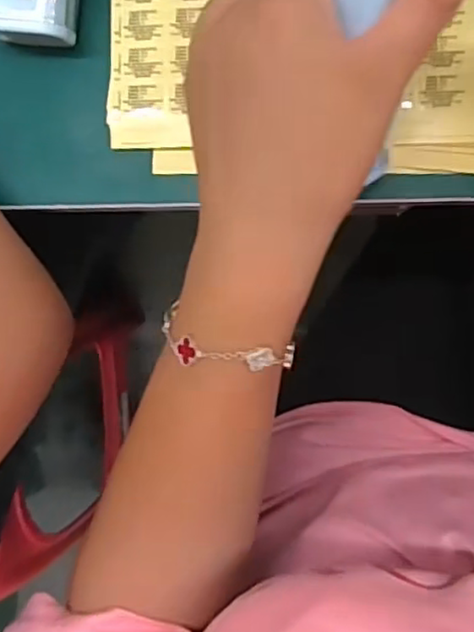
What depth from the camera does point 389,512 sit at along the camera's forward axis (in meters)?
0.368

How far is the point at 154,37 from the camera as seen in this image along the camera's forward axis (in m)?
0.283

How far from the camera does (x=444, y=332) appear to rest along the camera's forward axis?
0.480 meters

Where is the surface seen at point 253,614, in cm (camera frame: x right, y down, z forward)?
(0.6, 10.2, 24.1)

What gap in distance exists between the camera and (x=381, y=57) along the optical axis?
20.2cm

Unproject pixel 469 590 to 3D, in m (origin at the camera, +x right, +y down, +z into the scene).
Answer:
(0.081, 0.094, 0.244)

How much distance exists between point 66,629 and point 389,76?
0.253m

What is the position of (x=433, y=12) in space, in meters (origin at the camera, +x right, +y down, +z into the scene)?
(0.062, -0.096, 0.197)

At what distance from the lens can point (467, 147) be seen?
0.911 ft

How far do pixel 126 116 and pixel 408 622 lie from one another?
226 millimetres

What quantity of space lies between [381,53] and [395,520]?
0.251m

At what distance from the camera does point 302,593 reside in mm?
242

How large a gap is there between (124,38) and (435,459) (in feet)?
0.954

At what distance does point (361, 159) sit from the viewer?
0.703ft

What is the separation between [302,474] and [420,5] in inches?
11.84

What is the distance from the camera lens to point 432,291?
0.485m

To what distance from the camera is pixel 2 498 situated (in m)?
0.554
